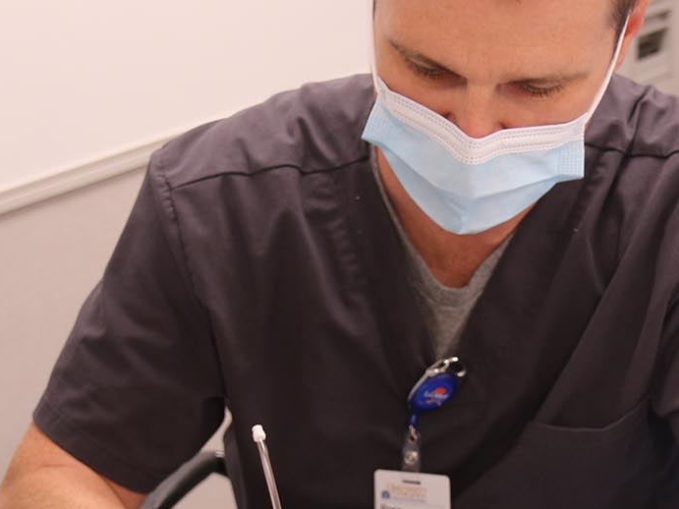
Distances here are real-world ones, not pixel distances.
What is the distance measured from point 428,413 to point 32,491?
14.8 inches

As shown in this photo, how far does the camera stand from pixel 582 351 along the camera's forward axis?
1.27m

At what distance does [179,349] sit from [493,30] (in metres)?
0.43

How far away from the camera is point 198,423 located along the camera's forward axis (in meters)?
1.36

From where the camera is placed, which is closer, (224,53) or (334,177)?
(334,177)

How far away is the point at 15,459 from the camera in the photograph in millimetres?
1308

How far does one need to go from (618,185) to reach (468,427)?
0.28m

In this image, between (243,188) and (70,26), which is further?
(70,26)

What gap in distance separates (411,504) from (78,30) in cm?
87

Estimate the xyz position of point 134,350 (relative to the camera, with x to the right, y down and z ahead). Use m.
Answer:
(-0.19, 0.09, 1.30)

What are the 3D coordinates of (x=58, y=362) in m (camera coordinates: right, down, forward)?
(-0.27, 0.10, 1.32)

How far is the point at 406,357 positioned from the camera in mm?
1296

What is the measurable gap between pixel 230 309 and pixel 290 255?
0.25 feet

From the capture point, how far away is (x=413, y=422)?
130cm

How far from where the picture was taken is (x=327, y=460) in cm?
134

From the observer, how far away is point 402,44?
1185 mm

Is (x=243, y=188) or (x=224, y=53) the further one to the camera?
(x=224, y=53)

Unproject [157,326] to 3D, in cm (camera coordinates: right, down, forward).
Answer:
(-17, 7, 130)

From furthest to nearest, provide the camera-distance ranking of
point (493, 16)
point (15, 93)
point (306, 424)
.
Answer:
point (15, 93), point (306, 424), point (493, 16)

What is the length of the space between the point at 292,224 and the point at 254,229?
0.12 ft

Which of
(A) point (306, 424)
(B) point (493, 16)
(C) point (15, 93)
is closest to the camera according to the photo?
(B) point (493, 16)

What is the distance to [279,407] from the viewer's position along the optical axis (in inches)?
52.5

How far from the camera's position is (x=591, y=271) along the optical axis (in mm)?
1281
